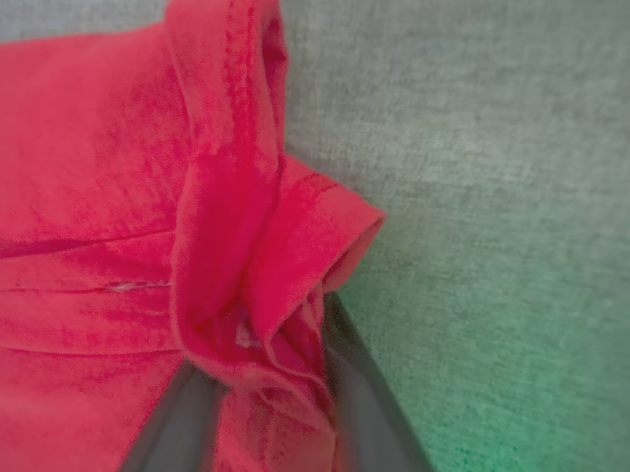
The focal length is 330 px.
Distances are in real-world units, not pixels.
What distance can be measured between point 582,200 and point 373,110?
0.155ft

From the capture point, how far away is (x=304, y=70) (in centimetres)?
7.9

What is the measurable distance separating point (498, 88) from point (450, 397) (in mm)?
71

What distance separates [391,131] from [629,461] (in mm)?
94

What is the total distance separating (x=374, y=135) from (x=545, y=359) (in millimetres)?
64

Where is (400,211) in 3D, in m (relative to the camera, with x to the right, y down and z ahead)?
(0.020, -0.006, 0.080)

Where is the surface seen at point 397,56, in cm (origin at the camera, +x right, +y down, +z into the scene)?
(1.8, -4.0, 7.6)

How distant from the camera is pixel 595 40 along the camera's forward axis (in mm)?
70

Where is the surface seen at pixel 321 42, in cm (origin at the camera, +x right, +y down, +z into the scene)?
(0.1, -4.5, 7.7)

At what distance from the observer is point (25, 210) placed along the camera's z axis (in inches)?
3.37

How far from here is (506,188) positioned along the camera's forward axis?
0.076 m

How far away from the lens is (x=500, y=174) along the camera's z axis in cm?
7.6

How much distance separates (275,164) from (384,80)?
0.101 feet

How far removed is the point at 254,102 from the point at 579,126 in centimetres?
6.7

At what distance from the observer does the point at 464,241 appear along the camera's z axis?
0.257 feet

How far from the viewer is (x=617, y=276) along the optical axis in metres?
0.075

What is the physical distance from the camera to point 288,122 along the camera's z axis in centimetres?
8.1

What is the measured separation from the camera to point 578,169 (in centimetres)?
7.3

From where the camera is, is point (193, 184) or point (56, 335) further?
point (56, 335)
